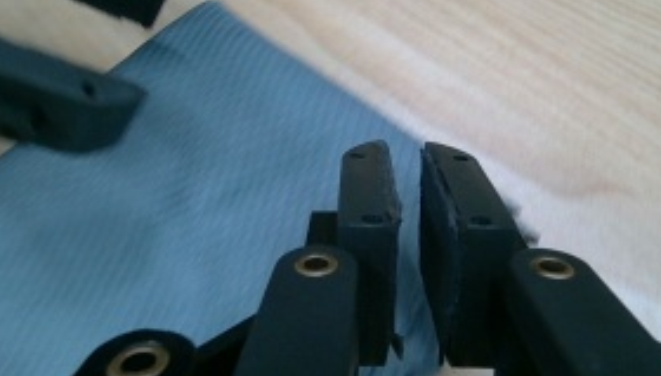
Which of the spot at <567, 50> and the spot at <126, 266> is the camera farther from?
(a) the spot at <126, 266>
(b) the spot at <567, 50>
(b) the spot at <567, 50>
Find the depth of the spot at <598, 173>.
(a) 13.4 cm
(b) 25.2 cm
(a) 13.4 cm
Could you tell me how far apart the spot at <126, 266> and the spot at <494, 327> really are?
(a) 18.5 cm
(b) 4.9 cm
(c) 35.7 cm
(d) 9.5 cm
(d) 9.5 cm
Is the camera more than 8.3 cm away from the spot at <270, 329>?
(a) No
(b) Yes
(a) No
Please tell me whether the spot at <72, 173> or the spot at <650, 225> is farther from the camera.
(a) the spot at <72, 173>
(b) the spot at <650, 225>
(a) the spot at <72, 173>
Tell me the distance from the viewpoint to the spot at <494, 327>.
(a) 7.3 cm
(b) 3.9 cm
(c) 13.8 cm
(a) 7.3 cm
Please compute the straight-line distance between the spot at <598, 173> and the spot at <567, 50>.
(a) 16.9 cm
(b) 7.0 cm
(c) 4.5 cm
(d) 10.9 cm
(c) 4.5 cm
